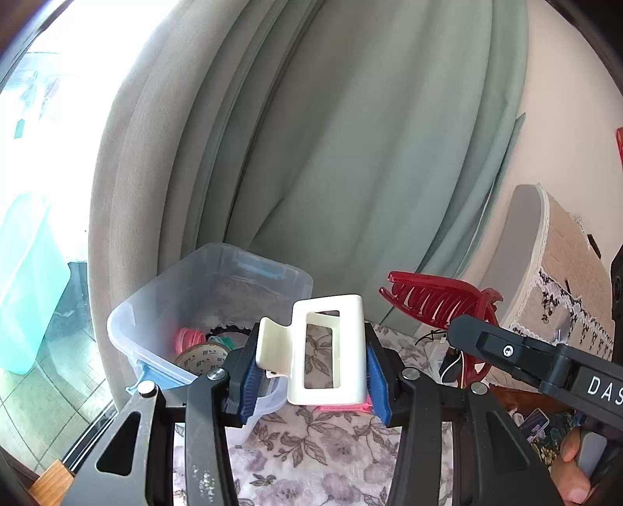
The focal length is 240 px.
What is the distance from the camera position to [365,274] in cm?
57.4

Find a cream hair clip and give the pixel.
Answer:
[329,346]

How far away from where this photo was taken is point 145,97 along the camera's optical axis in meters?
0.155

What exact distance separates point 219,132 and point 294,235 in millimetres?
288

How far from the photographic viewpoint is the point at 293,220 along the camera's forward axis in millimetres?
533

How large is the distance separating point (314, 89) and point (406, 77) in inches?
8.01

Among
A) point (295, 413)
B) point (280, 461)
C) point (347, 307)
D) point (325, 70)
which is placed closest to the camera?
point (347, 307)

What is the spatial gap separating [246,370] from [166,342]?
309mm

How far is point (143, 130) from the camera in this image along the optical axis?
171mm

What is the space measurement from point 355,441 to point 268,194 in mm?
522

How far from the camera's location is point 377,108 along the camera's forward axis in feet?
1.296

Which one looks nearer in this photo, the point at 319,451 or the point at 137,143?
the point at 137,143

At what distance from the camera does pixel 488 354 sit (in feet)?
0.269

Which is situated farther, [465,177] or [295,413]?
[465,177]

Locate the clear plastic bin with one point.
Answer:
(163, 304)

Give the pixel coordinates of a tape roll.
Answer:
(203, 357)

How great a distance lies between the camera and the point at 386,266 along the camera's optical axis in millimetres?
542

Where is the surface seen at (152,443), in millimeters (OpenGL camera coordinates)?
(-48, -53, -45)

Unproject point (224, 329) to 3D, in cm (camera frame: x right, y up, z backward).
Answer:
(-17.0, -12.4, -44.2)

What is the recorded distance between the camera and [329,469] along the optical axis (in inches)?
9.84
